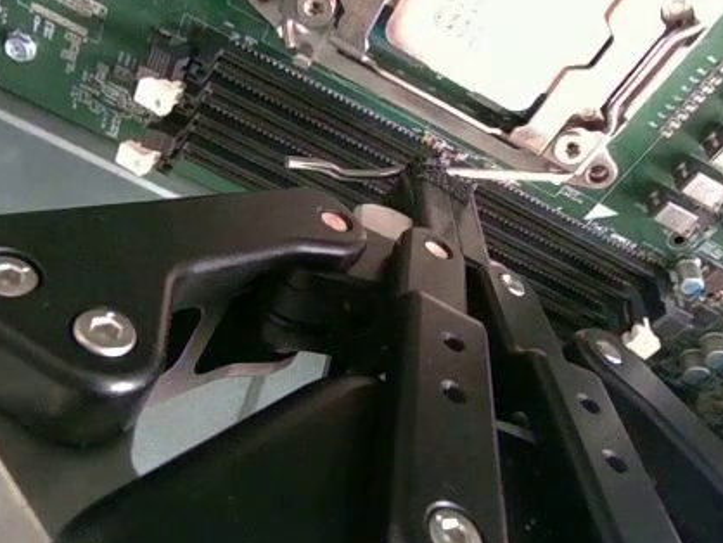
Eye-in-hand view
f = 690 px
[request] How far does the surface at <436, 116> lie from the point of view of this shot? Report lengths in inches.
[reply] About 6.7 inches
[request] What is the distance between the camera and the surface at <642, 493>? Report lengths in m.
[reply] About 0.080 meters
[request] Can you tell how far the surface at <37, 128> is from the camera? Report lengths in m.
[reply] About 0.187 meters
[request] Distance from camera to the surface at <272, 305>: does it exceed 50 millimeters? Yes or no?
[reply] Yes
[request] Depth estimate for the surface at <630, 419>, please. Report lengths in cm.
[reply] About 10.7 centimeters
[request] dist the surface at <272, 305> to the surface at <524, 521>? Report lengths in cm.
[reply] About 5.0 centimeters
